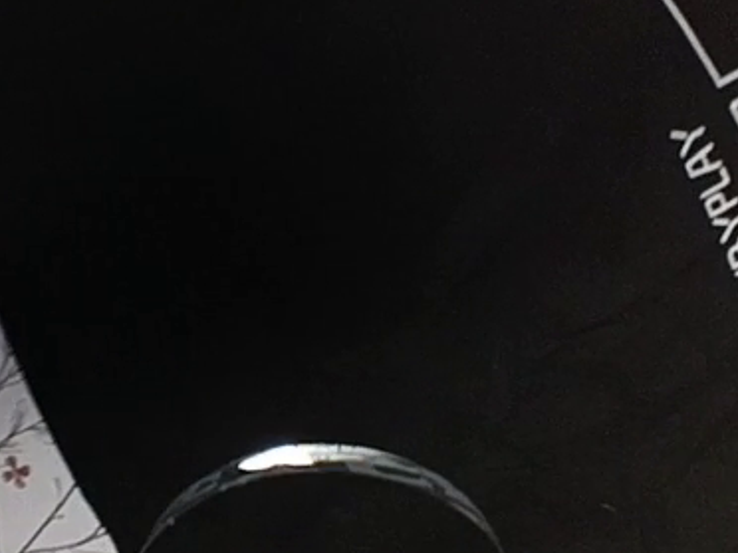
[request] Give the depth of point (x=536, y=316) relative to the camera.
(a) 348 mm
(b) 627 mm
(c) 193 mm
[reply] (c)
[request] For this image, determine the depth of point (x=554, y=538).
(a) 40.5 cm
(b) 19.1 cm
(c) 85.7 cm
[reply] (b)
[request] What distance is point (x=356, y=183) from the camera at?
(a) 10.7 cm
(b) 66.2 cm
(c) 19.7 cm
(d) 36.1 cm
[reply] (c)
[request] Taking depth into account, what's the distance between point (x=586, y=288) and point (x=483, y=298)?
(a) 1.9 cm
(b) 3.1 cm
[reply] (b)
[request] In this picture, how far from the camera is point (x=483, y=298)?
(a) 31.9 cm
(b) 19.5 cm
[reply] (b)
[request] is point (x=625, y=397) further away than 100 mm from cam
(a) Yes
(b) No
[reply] (a)
